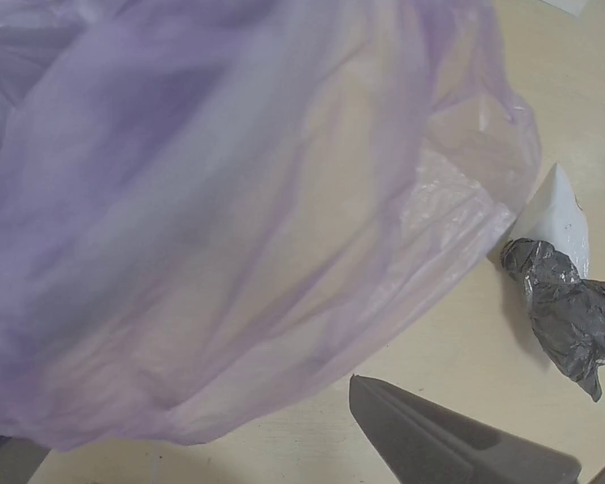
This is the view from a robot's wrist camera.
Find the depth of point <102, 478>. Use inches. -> 8.1 in
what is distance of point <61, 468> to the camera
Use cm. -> 19.4 cm
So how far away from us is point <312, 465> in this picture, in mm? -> 239 mm
